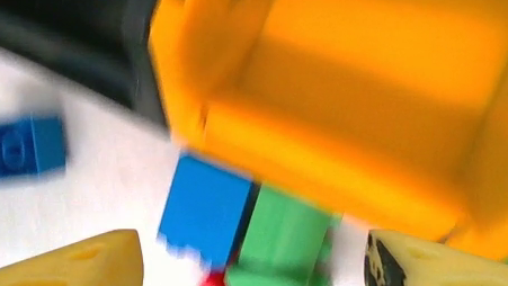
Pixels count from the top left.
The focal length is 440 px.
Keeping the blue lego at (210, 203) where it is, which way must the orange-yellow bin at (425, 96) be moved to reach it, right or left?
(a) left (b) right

(a)

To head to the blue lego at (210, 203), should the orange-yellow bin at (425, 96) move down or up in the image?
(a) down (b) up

(a)

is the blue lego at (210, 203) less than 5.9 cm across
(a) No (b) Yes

(b)

